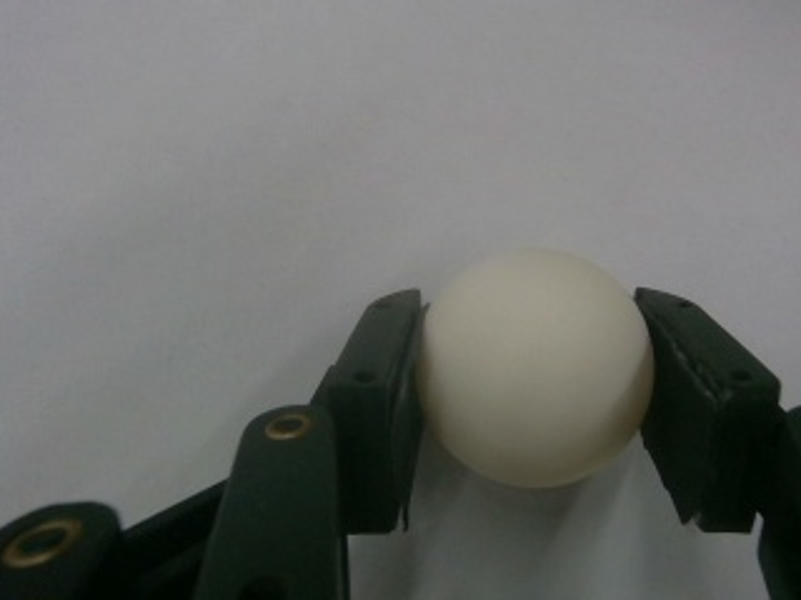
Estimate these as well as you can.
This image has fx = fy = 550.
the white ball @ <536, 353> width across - 35 mm
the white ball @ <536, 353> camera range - 75 mm
